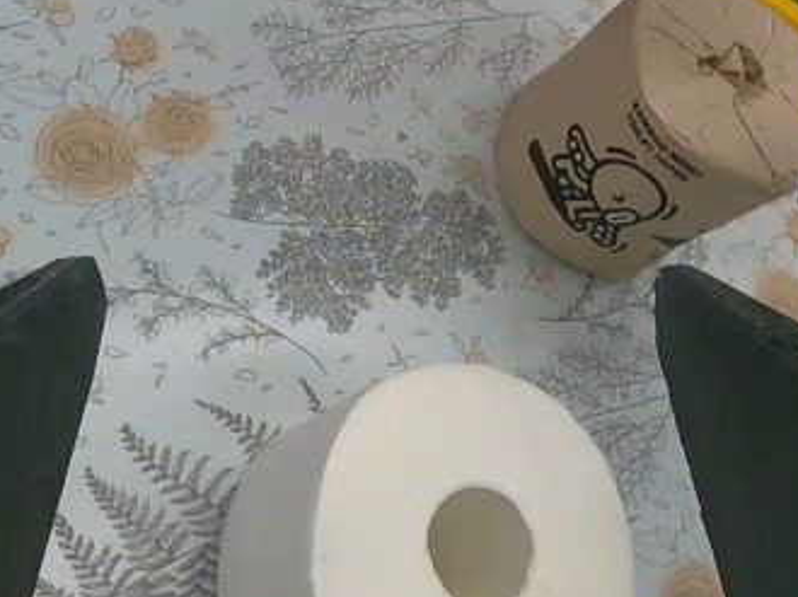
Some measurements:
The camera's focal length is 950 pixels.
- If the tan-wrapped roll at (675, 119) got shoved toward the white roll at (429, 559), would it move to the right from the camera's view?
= no
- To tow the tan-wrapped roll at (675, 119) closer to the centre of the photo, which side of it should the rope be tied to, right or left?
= left
